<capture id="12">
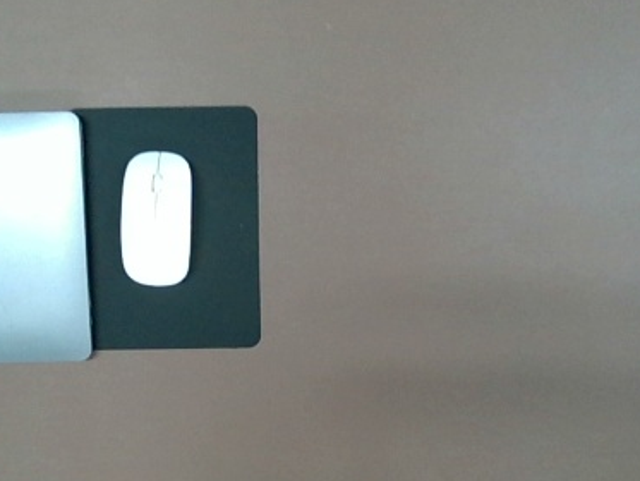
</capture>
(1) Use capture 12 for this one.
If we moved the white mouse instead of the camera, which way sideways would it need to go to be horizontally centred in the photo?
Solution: Right.
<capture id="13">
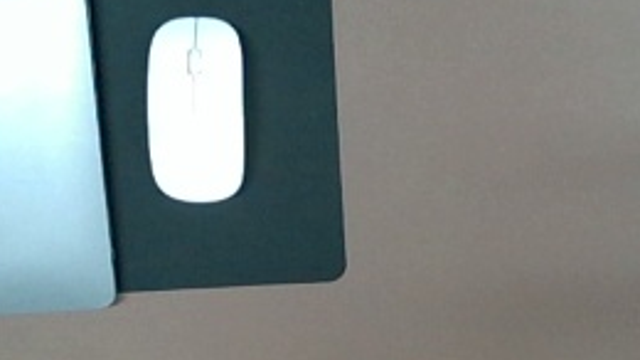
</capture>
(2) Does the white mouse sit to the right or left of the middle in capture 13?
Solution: Left.
